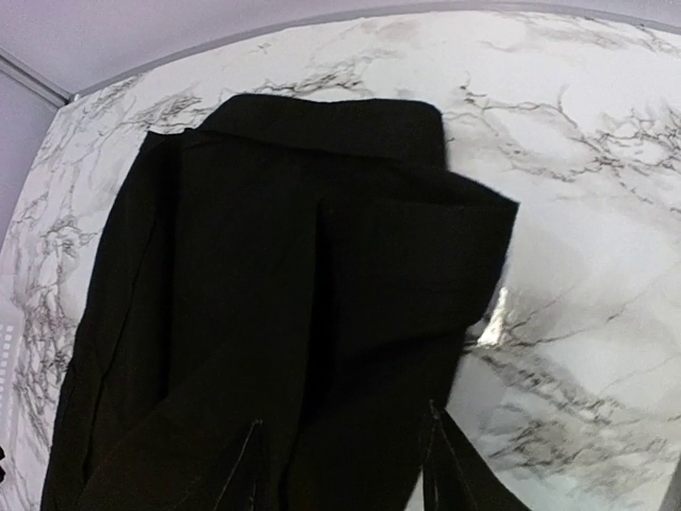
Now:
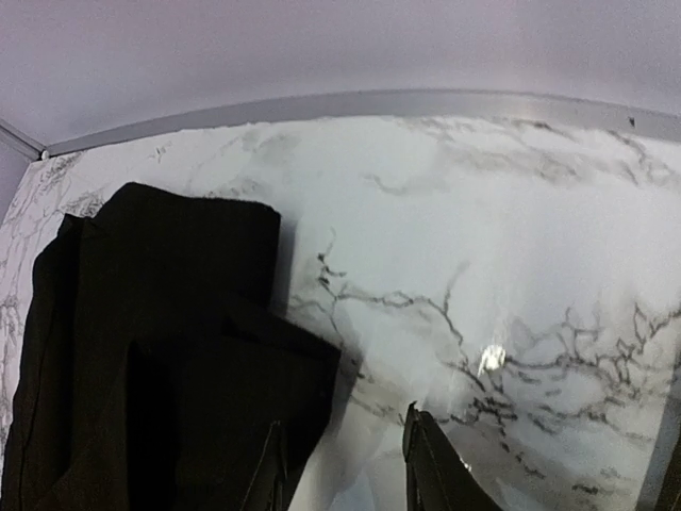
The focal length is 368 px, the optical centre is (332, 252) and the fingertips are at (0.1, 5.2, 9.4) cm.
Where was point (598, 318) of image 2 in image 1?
[650, 114]
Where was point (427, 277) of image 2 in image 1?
[543, 93]
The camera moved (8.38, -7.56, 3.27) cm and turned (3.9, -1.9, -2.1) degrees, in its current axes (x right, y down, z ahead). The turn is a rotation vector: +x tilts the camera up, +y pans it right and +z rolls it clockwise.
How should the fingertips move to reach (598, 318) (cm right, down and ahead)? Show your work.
In image 1: (650, 114)
Lens distortion: too large to triangulate
Depth by eye: about 9.3 cm
Right of the camera: about 8.4 cm
Down from the camera: about 2.1 cm
Offset = (right, down, depth) - fingertips = (8.4, 2.1, 9.3) - (0.1, 5.2, 9.4) = (8.3, -3.1, -0.1) cm
Is that point where the fingertips would close? no
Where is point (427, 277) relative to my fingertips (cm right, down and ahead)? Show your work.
In image 1: (543, 93)
Lens distortion: too large to triangulate
Depth by eye: about 12.4 cm
Right of the camera = (x - centre x) * depth / focal length = (427 - 332) * 12.4 / 368 = 3.2 cm
Down from the camera = (y - centre y) * depth / focal length = (277 - 252) * 12.4 / 368 = 0.8 cm
Offset = (right, down, depth) - fingertips = (3.2, 0.8, 12.4) - (0.1, 5.2, 9.4) = (3.1, -4.4, 3.0) cm
Is that point where the fingertips would close? no
